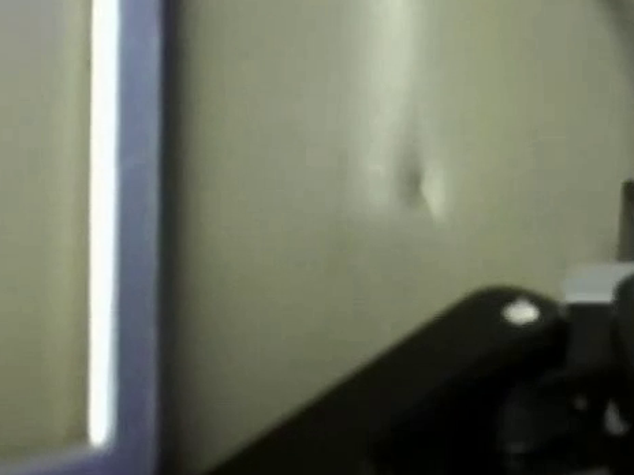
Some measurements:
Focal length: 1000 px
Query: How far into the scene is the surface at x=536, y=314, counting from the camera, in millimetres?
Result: 119 millimetres
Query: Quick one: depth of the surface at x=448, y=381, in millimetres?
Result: 107 millimetres
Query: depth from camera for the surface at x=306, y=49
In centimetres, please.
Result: 14.9 centimetres
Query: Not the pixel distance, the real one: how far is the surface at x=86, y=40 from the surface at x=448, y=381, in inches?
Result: 2.4 inches
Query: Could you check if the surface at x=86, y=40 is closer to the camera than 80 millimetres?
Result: nope
